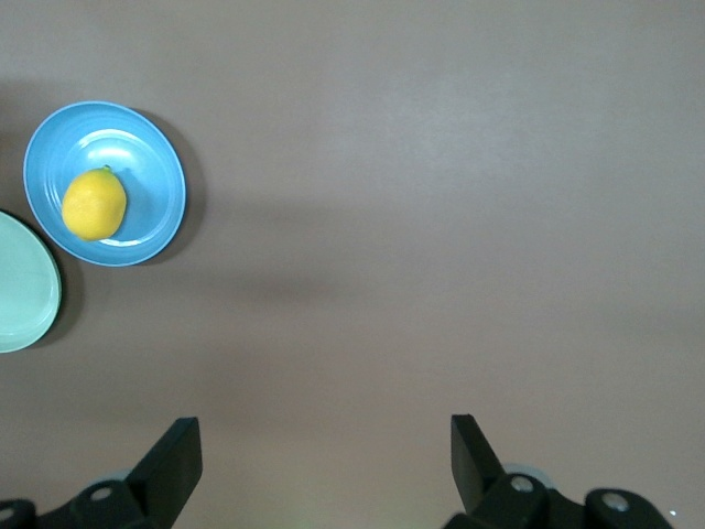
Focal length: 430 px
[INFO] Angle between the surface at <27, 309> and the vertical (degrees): 85
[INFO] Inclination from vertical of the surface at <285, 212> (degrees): 90
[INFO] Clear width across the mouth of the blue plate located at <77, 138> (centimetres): 18.8
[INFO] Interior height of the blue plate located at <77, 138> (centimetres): 1.5
